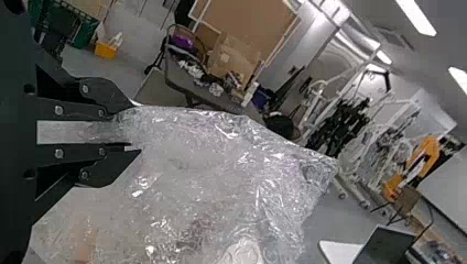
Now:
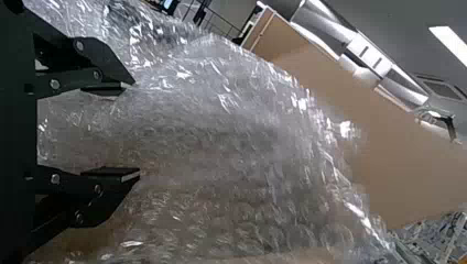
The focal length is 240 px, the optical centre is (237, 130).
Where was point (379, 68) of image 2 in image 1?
[337, 17]
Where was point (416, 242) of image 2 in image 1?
[356, 172]
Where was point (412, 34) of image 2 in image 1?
out of view
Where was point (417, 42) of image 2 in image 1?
out of view
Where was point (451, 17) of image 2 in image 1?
out of view
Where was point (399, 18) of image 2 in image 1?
out of view
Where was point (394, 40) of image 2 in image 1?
out of view
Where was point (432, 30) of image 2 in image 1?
out of view
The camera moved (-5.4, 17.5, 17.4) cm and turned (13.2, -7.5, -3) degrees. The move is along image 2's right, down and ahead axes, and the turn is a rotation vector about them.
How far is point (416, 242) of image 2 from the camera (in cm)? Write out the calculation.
Same point in image 1: (356, 172)
Lens distortion: small
With the camera's turn undone = (356, 172) rotated by (-13.2, 7.5, 3) degrees = (405, 247)
Disparity in x = 405 − 416 = -11 px
Pixels from centre = 405 − 237 = 168 px
Depth = (focal length × move right − pixels from centre × move ahead) ÷ disparity = (240 × (-5.4) − 168 × 17.4) ÷ (-11) = (-1296 − 2923.2) ÷ (-11) = -4219.2 ÷ (-11) = 383.6 cm
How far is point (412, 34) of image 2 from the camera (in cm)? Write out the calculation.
Same point in image 1: out of view, so can't triangulate
Estimated depth ≈ 358.1 cm
